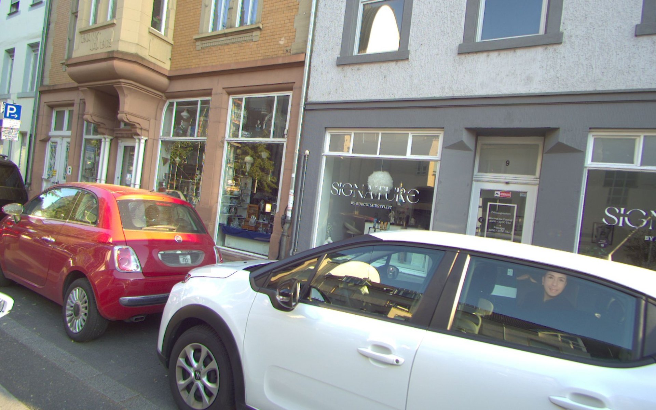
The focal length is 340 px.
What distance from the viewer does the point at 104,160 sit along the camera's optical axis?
10.0 m

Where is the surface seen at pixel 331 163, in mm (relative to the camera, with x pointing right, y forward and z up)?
(43, 7349, 1063)

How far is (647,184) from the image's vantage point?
311 inches

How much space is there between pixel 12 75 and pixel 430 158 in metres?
17.6

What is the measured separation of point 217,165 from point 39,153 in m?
9.23

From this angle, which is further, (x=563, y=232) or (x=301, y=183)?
(x=301, y=183)

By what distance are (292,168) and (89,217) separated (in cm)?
415

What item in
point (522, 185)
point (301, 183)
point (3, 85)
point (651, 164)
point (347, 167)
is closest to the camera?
point (651, 164)

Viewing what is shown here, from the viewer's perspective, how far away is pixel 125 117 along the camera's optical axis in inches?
346

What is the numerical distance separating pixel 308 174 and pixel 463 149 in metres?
3.04

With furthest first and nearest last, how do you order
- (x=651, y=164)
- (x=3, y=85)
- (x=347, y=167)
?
(x=3, y=85), (x=347, y=167), (x=651, y=164)

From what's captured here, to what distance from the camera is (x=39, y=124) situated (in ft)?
41.4

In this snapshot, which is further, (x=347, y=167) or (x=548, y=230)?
(x=347, y=167)

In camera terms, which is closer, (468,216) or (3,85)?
(468,216)

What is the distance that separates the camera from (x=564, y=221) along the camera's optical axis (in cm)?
499

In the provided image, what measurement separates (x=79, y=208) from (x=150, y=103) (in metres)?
6.60

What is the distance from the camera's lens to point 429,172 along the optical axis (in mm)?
10240

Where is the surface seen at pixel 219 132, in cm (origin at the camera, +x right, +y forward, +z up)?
(-272, 832, 195)

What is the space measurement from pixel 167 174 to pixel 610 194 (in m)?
12.1

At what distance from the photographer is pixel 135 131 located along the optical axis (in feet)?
30.0

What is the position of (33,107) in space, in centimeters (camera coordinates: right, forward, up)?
(-1110, 1267, 384)

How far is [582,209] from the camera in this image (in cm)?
496

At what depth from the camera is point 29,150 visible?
12816mm
